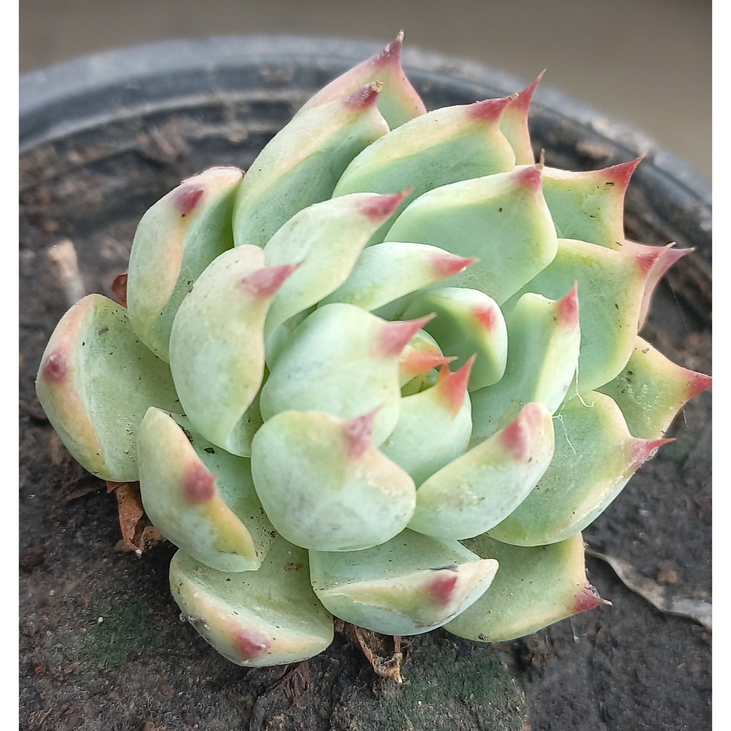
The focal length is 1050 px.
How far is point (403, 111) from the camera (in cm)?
13.4
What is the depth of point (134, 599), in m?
0.13
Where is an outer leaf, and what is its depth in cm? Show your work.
Pixel: (224, 344)
Edges: (210, 441), (239, 246)
Span in the image = √((239 - 210)² + (441 - 246)²) = 197 px
True span ≈ 2.0 cm
Depth = focal length × true span / span in the image = 1050 × 2.0 / 197 = 10.7 cm
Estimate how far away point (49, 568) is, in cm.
13.5
